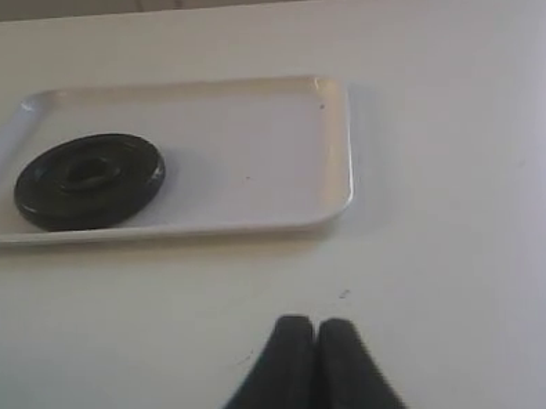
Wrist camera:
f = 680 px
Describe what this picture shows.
A shallow, pale tray with a round black object in it sits on a light-coloured surface, with dark gripper fingers at the bottom edge.

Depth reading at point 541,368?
Around 29.8 centimetres.

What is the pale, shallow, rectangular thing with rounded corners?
It is a tray.

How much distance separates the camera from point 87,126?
Around 53.0 centimetres.

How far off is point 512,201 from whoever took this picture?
Around 39.3 centimetres.

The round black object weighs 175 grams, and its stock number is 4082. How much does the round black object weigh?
The round black object weighs 175 grams.

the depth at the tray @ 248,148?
Around 47.5 centimetres.

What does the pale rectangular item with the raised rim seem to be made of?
Smooth, hard plastic

